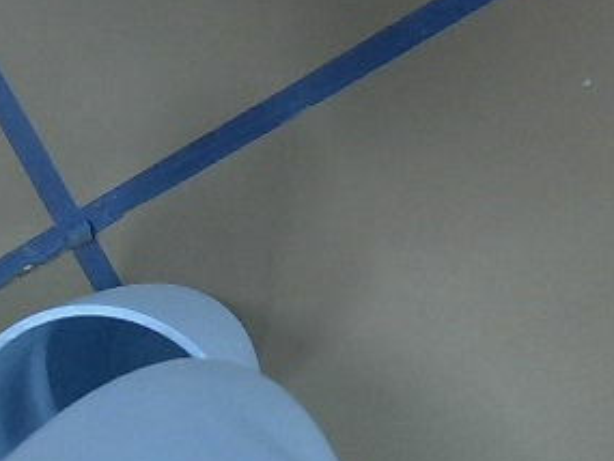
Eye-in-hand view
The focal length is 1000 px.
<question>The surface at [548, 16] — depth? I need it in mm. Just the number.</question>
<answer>331</answer>
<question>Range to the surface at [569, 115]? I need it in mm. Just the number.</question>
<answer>334</answer>
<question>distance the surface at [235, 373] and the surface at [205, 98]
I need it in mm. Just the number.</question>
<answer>154</answer>
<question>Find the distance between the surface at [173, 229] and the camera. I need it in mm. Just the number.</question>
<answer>349</answer>
